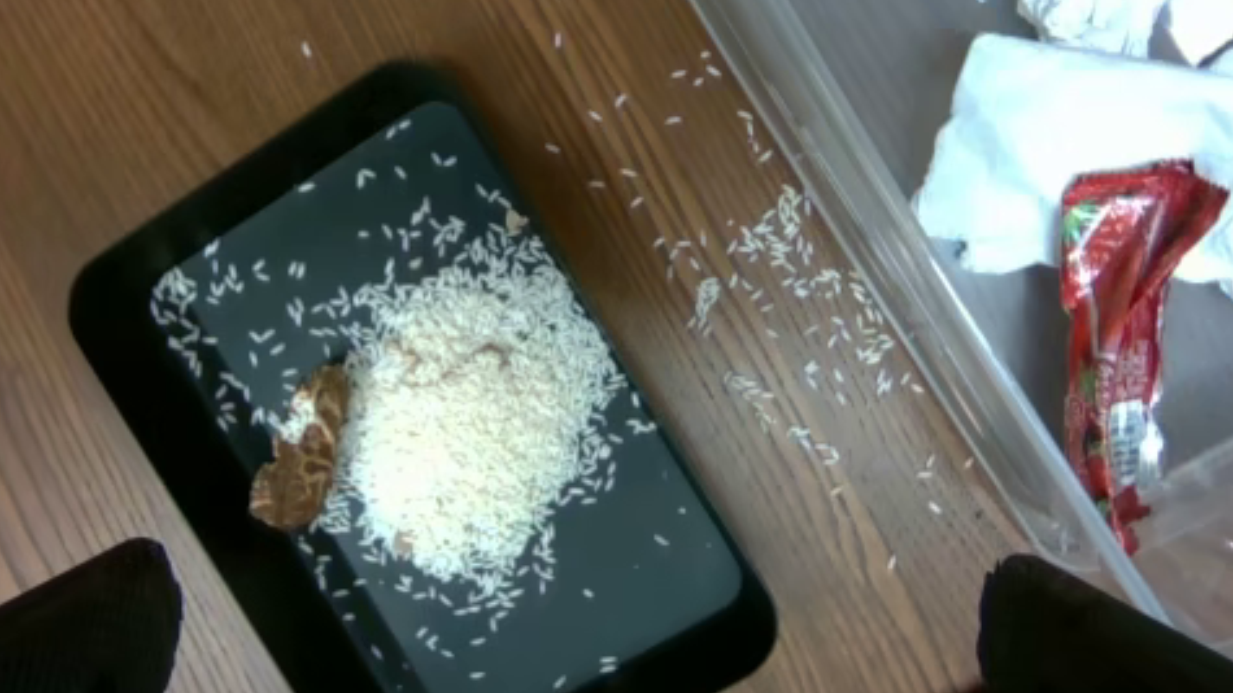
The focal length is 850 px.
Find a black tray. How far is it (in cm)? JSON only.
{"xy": [652, 600], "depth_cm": 36.0}
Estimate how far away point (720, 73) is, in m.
0.342
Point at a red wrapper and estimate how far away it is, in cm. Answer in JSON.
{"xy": [1138, 214], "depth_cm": 29.5}
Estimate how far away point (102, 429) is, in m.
0.380
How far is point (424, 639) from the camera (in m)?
0.372
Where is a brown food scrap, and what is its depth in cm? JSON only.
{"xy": [297, 478], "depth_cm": 34.8}
